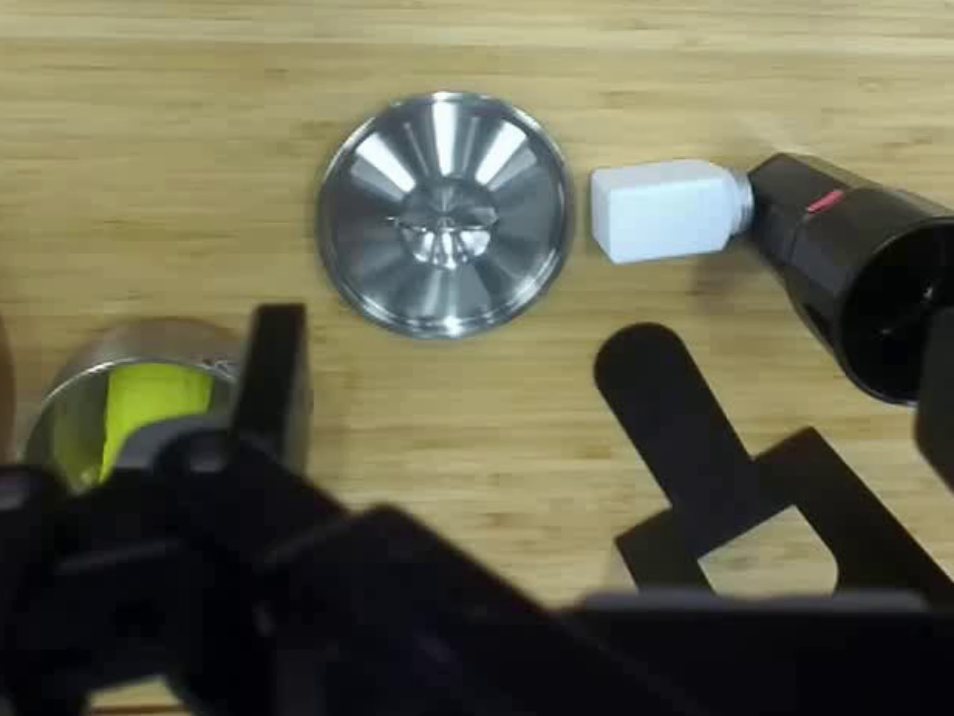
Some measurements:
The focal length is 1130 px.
Roughly how long would you say the white bottle near [665, 207] is in centimeters? Answer in a sentence.
Answer:
Based on the photo, the length of the white bottle near [665, 207] is estimated at 7.2 cm.
Not the length, the width: how wide is the white bottle near [665, 207] in centimeters? Answer in a sentence.
Answer:
Edge to edge, the white bottle near [665, 207] spans 4.2 cm.
What's the actual width across the steel lid near [444, 215] in centimeters? Answer in a sentence.
Answer:
Edge to edge, the steel lid near [444, 215] spans 11.8 cm.
In three-dimensional space, how far apart are the white bottle near [665, 207] and the black cup near [844, 249] in centimeters? Answer in a sentence.
Answer:
Measured in 3D, the distance from the white bottle near [665, 207] to the black cup near [844, 249] is 8.5 cm.
Which is at less depth: the black cup near [844, 249] or the steel lid near [444, 215]? Answer in a sentence.
Answer:
From the camera's viewpoint, the closer of the black cup near [844, 249] and the steel lid near [444, 215] is the black cup.
Checking: how far is the white bottle near [665, 207] from my camera right now in centimeters? Answer in a sentence.
Answer:
The estimated depth of the white bottle near [665, 207] from the camera is 49.9 cm.
